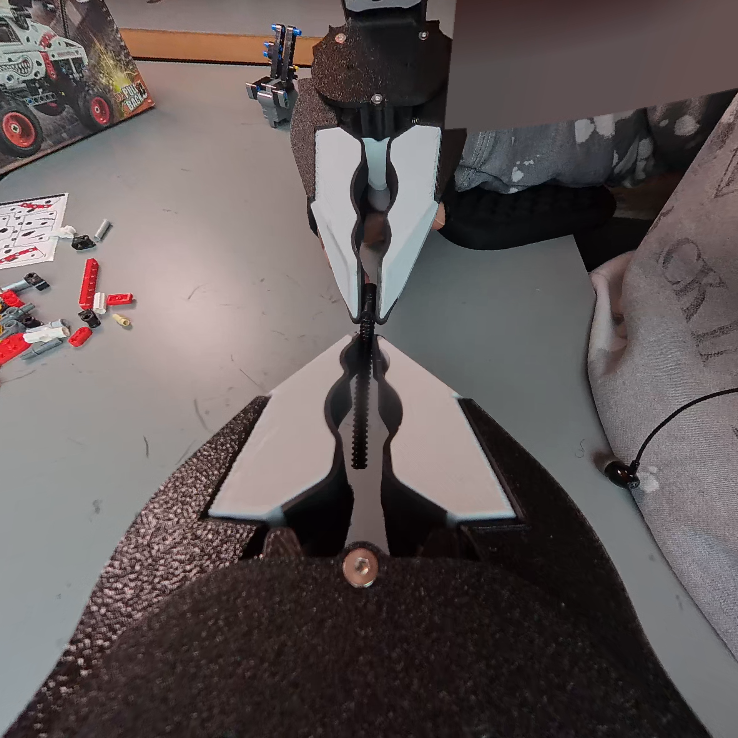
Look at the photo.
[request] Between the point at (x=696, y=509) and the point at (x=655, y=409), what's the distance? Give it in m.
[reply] 0.050 metres
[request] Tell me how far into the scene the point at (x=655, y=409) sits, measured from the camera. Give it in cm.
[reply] 16.9 centimetres
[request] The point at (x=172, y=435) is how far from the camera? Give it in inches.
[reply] 7.4 inches
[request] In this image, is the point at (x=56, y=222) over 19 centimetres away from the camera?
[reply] Yep
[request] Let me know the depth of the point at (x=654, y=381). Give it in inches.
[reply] 6.8 inches
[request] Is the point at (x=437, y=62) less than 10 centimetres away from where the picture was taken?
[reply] Nope
